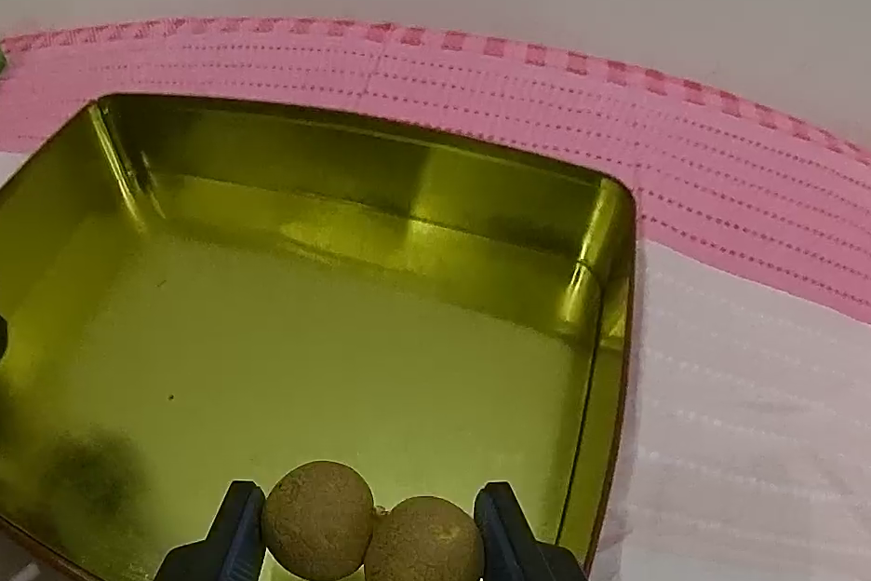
Set the gripper width for the small brown-green fruit located at (317, 509): how wide is it? -> 22 mm
Range to the small brown-green fruit located at (317, 509)? -> 108 mm
